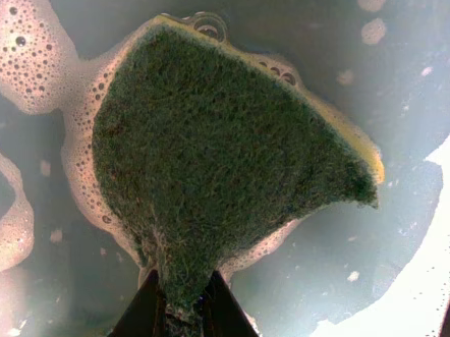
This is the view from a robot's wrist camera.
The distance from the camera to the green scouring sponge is 82 mm.
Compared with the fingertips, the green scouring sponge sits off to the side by 11 mm to the right.
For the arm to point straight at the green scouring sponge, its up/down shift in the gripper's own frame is 39 mm up.
